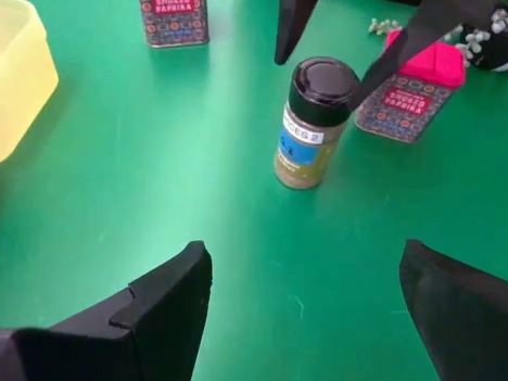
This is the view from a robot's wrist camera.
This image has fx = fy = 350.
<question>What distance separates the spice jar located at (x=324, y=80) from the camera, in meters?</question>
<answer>Estimated at 0.216 m.</answer>
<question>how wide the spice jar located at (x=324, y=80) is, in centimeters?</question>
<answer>My estimate is 4.1 cm.</answer>
